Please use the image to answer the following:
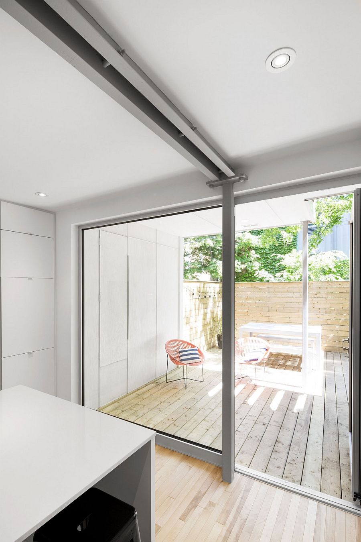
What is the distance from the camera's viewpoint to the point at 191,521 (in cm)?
182

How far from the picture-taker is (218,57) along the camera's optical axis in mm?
1159

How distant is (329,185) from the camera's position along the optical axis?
79.8 inches

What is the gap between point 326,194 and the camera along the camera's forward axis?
2227mm

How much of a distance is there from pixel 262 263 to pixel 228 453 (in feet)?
5.06

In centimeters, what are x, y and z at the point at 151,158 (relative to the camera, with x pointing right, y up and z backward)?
(-22, 83, -216)

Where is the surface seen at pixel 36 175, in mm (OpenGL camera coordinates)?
(-1237, 817, -2492)

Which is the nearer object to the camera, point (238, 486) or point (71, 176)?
point (238, 486)

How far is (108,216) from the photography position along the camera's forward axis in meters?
3.10

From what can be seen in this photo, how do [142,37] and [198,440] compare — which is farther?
[198,440]

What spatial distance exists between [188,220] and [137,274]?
777mm

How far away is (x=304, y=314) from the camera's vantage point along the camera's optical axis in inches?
119

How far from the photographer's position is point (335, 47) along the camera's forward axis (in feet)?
3.66

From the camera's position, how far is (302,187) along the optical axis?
212cm

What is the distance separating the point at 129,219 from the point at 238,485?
2520 mm

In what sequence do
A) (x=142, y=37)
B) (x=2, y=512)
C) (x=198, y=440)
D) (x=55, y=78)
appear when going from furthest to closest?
(x=198, y=440) > (x=55, y=78) > (x=142, y=37) > (x=2, y=512)

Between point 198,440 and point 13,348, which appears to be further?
point 13,348

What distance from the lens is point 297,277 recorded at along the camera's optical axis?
9.25ft

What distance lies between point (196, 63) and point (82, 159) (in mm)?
1281

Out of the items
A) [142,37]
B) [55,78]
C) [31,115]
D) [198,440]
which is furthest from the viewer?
[198,440]

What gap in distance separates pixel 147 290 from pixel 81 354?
1.28m

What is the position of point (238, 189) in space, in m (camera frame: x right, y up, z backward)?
(0.45, 0.64, -2.28)

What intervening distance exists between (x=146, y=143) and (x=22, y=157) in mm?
963
